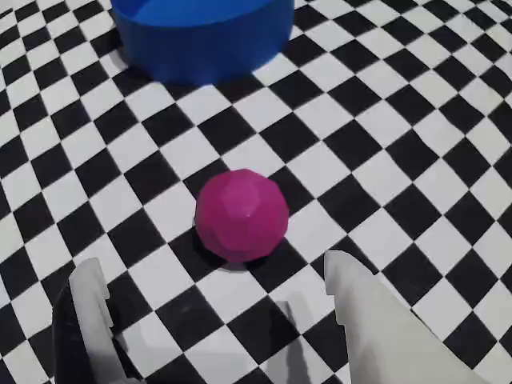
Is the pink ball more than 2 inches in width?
no

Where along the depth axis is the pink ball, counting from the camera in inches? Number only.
5.7

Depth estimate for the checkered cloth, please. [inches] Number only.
7.7

